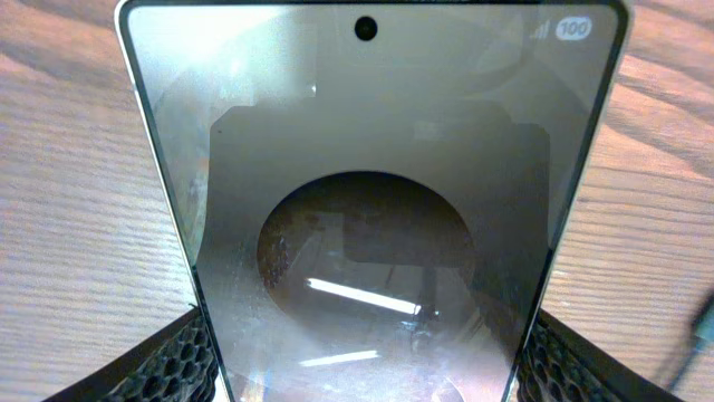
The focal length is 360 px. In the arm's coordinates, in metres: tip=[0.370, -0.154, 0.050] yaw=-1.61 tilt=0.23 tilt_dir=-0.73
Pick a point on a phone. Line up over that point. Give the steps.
Phone: pixel (370, 128)
Where the gripper would land: (356, 330)
Error right in the picture ≈ 0.002 m
Error up in the picture ≈ 0.052 m
Picture right, in the arm's axes = (cos(yaw), sin(yaw)) = (cos(-1.61), sin(-1.61)) = (-0.039, -0.999)
Picture up, in the arm's axes = (-sin(yaw), cos(yaw)) = (0.999, -0.039)
Move = error right × picture right + error up × picture up = 0.002 × (-0.039, -0.999) + 0.052 × (0.999, -0.039) = (0.052, -0.004) m
New position = tip + move = (0.370, -0.154) + (0.052, -0.004) = (0.422, -0.158) m
Length of the move = √(0.052² + (-0.004)²) = 0.052 m
Lined up before the move (within 0.02 m)? 0.052 ≥ 0.02, so no
